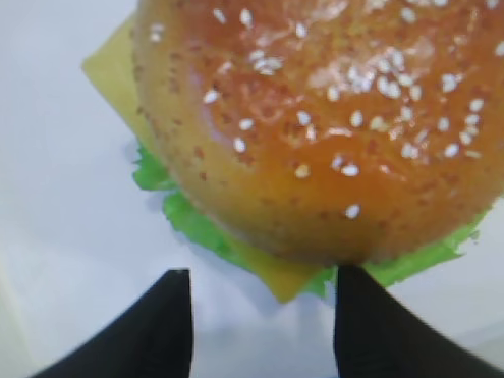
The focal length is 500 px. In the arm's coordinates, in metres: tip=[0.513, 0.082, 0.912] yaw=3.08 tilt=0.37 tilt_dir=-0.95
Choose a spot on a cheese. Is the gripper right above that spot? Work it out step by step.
Cheese: pixel (282, 276)
Going straight down, the gripper lands at: (280, 294)
Error right in the image ≈ 0.001 m
Error up in the image ≈ 0.005 m
Image right, in the arm's axes = (cos(yaw), sin(yaw)) = (cos(3.08), sin(3.08)) = (-0.998, 0.062)
Image up, in the arm's axes = (-sin(yaw), cos(yaw)) = (-0.062, -0.998)
Move = error right × image right + error up × image up = 0.001 × (-0.998, 0.062) + 0.005 × (-0.062, -0.998) = (-0.001, -0.005) m
New position = tip + move = (0.513, 0.082) + (-0.001, -0.005) = (0.512, 0.077) m
Length of the move = √((-0.001)² + (-0.005)²) = 0.005 m
Lined up (within 0.02 m)? 0.005 < 0.02, so yes
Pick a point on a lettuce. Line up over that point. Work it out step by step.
Lettuce: pixel (188, 222)
Going straight down, the gripper lands at: (280, 294)
Error right in the image ≈ -0.031 m
Error up in the image ≈ 0.020 m
Image right, in the arm's axes = (cos(yaw), sin(yaw)) = (cos(3.08), sin(3.08)) = (-0.998, 0.062)
Image up, in the arm's axes = (-sin(yaw), cos(yaw)) = (-0.062, -0.998)
Move = error right × image right + error up × image up = -0.031 × (-0.998, 0.062) + 0.020 × (-0.062, -0.998) = (0.030, -0.022) m
New position = tip + move = (0.513, 0.082) + (0.030, -0.022) = (0.543, 0.060) m
Length of the move = √(0.030² + (-0.022)²) = 0.037 m
Lined up before the move (within 0.02 m)? 0.037 ≥ 0.02, so no
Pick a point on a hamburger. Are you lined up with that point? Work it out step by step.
Hamburger: pixel (352, 119)
Going straight down, the gripper lands at: (280, 294)
Error right in the image ≈ 0.023 m
Error up in the image ≈ 0.047 m
Image right, in the arm's axes = (cos(yaw), sin(yaw)) = (cos(3.08), sin(3.08)) = (-0.998, 0.062)
Image up, in the arm's axes = (-sin(yaw), cos(yaw)) = (-0.062, -0.998)
Move = error right × image right + error up × image up = 0.023 × (-0.998, 0.062) + 0.047 × (-0.062, -0.998) = (-0.026, -0.045) m
New position = tip + move = (0.513, 0.082) + (-0.026, -0.045) = (0.487, 0.037) m
Length of the move = √((-0.026)² + (-0.045)²) = 0.052 m
Lined up (within 0.02 m)? 0.052 ≥ 0.02, so no
